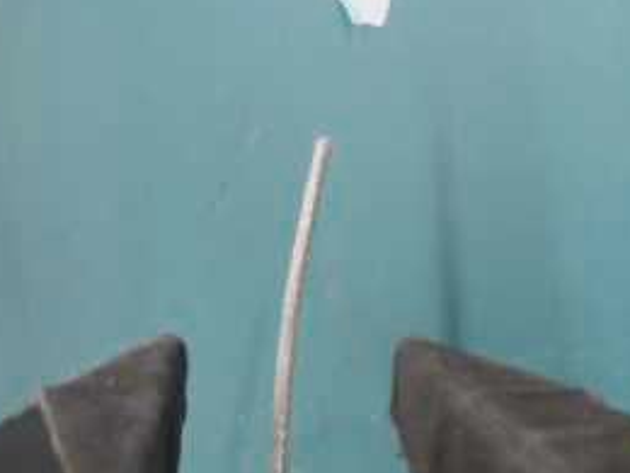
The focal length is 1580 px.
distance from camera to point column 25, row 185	22.3 centimeters.
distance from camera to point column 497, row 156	22.7 centimeters.
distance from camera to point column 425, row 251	22.2 centimeters.
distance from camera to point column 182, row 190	22.3 centimeters.
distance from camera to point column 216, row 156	22.5 centimeters.
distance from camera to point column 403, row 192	22.5 centimeters.
